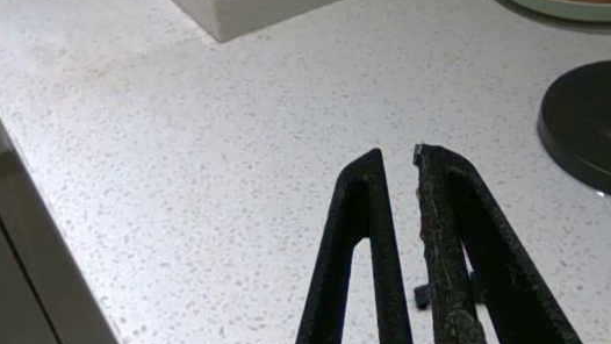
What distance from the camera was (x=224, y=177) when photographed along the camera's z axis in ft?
1.549

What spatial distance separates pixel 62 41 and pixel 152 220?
0.235m

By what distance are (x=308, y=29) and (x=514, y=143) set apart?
20.4 centimetres

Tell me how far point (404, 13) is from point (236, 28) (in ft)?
0.447

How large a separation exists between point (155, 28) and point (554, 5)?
0.317 metres

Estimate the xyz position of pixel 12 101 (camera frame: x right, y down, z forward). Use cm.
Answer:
(-21.0, -5.0, 55.3)

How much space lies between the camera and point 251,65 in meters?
0.566

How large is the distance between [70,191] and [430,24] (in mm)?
301

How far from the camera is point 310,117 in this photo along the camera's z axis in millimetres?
512

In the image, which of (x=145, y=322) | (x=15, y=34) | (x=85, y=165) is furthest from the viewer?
(x=15, y=34)

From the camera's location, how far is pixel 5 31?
63.1 centimetres

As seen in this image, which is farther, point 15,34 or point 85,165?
point 15,34

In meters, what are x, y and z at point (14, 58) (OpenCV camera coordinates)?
(-0.225, -0.087, 0.598)

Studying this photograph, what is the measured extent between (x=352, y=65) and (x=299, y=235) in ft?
0.581

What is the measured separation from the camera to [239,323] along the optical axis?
0.385 m

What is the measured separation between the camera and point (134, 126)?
520mm

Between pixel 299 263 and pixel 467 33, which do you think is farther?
pixel 467 33

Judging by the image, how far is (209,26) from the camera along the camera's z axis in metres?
0.597

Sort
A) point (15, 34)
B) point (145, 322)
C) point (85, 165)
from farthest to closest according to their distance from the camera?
1. point (15, 34)
2. point (85, 165)
3. point (145, 322)

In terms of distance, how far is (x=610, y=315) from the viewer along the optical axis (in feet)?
1.210

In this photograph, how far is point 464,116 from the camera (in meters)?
0.500

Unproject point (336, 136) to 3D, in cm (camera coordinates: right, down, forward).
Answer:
(2.1, -2.3, 49.5)

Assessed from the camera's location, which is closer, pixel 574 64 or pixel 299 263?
pixel 299 263
